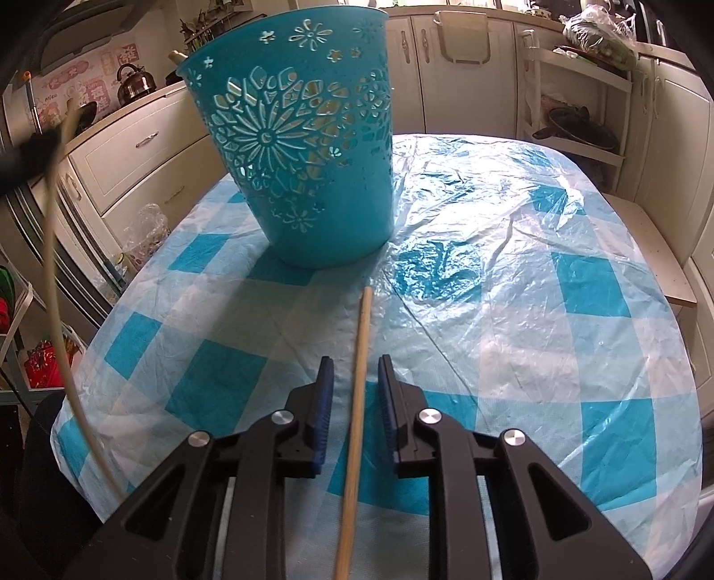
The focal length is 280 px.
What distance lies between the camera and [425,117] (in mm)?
880

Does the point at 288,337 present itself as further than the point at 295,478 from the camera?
Yes

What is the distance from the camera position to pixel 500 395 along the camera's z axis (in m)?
0.109

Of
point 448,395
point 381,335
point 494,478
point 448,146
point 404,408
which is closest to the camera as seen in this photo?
point 494,478

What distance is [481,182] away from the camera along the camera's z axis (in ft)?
0.769

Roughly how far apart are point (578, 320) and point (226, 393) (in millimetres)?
204

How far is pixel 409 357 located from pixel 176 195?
142.7cm

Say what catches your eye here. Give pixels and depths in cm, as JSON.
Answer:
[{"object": "checked tablecloth", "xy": [536, 312], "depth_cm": 13.3}, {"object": "teal cut-out basket", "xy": [304, 152], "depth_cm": 12.0}]

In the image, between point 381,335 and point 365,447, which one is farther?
point 381,335

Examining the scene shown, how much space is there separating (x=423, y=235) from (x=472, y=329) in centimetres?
8.5

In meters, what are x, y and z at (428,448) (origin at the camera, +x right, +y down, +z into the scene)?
(0.021, 0.044, 0.070)

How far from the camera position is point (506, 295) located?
14.6 centimetres

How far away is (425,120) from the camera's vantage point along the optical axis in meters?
0.890

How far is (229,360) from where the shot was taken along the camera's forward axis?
14.7cm

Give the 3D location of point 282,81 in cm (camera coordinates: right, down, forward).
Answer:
(-3.2, -9.4, 8.8)

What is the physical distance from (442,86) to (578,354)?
1.059 metres

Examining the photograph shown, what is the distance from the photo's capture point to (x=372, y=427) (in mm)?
112

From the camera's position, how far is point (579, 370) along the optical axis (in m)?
0.103
